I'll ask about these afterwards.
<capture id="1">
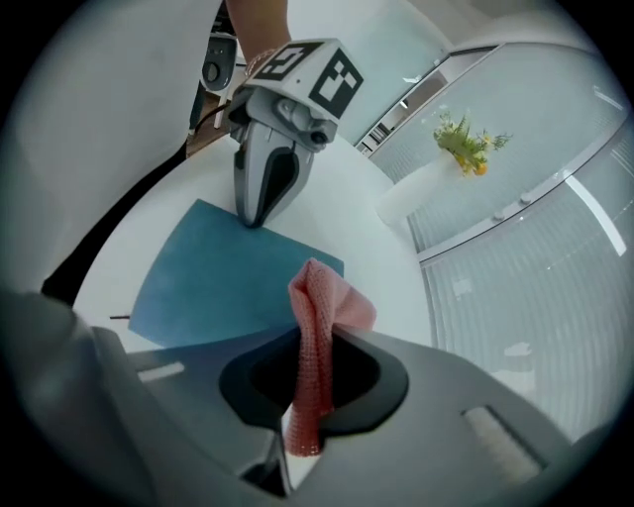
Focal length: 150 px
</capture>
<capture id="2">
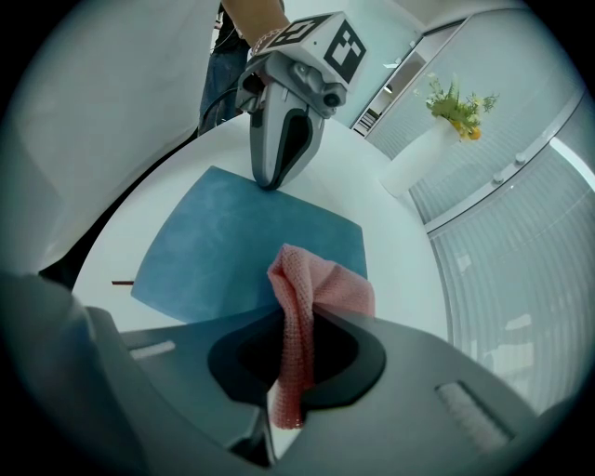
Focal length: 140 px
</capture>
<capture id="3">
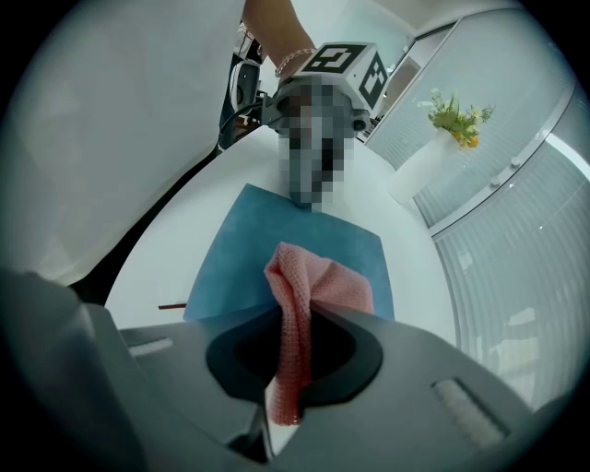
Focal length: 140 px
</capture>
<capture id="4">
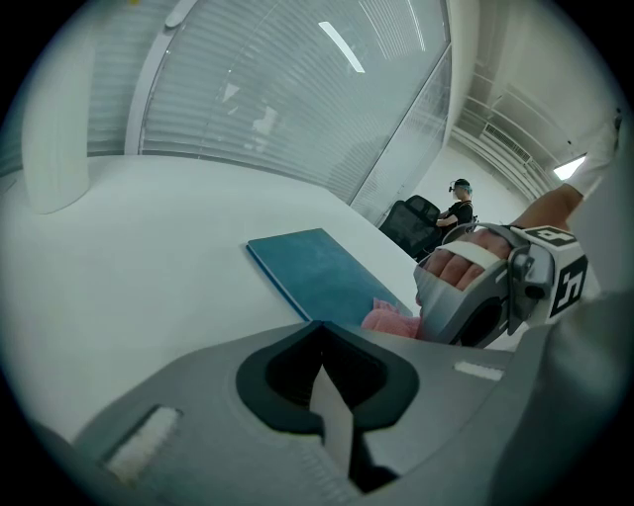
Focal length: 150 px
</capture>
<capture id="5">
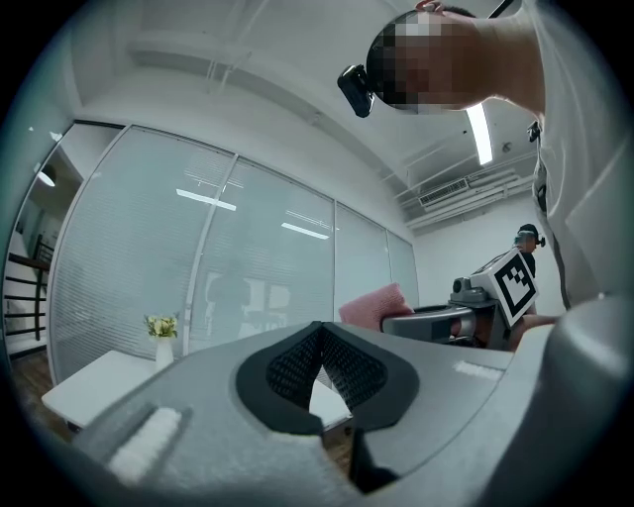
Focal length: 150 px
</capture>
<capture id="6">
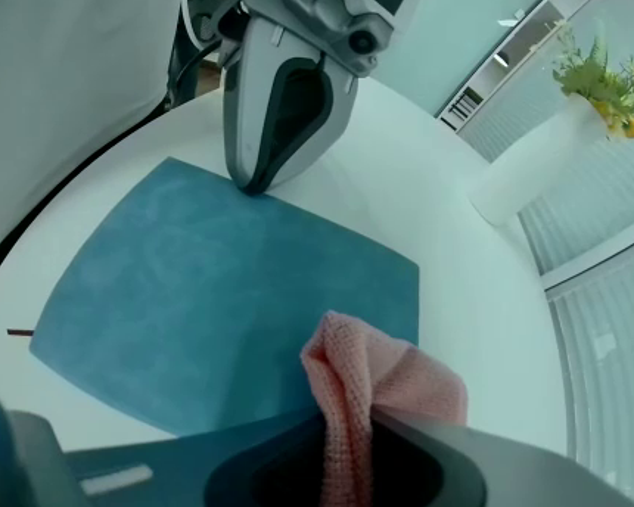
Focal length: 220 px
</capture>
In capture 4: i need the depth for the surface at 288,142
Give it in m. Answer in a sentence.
I'd say 0.424 m.
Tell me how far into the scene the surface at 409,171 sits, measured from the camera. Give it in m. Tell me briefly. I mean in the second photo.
Approximately 0.285 m.
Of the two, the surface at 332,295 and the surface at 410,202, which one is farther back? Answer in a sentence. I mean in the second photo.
That's the surface at 410,202.
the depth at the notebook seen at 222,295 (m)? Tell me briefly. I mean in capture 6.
Maybe 0.110 m.
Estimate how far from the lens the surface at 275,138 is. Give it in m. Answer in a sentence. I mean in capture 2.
That's 0.117 m.
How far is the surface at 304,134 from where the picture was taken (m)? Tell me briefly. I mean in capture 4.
About 0.438 m.
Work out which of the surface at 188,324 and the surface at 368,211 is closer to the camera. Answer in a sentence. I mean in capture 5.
The closer one is the surface at 188,324.
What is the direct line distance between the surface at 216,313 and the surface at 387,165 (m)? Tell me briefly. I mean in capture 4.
roughly 1.325 m
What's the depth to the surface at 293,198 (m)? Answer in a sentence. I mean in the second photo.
It's roughly 0.164 m from the lens.
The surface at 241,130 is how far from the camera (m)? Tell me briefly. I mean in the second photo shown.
About 0.209 m from the camera.
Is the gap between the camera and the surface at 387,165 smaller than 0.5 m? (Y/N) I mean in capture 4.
N
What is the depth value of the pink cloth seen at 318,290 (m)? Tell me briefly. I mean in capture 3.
Roughly 0.108 m.
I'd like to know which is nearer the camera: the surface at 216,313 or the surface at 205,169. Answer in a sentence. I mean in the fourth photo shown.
The surface at 216,313 is nearer the lens.
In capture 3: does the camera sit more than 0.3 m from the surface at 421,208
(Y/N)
Y
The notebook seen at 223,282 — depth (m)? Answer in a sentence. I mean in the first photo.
It's 0.125 m away.
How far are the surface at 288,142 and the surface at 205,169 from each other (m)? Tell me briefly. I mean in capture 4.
Straight line: 0.286 m.
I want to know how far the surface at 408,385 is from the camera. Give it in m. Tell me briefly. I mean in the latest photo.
Somewhere near 0.095 m.
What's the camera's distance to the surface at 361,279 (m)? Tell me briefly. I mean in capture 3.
Looks like 0.120 m.
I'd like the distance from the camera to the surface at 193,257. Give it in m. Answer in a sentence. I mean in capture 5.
It's 0.757 m away.
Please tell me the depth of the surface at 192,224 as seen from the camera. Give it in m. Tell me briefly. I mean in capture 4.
0.141 m or so.
